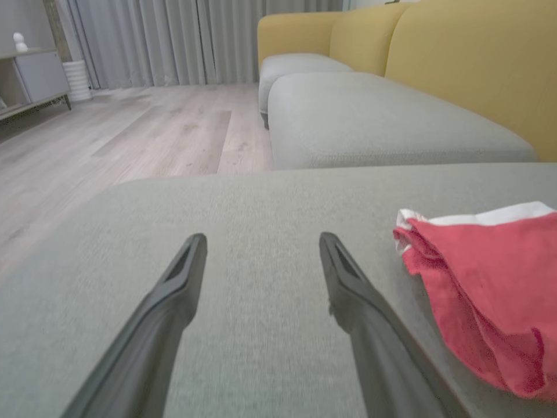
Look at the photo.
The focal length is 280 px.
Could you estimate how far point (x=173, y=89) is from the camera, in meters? 3.202 m
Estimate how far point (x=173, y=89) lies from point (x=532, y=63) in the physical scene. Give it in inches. 127.9 in
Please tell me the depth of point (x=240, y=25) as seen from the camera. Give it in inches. 125.6 in
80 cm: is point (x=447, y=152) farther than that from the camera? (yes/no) no
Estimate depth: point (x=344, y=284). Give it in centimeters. 7.8 cm
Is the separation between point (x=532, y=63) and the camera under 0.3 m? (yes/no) no
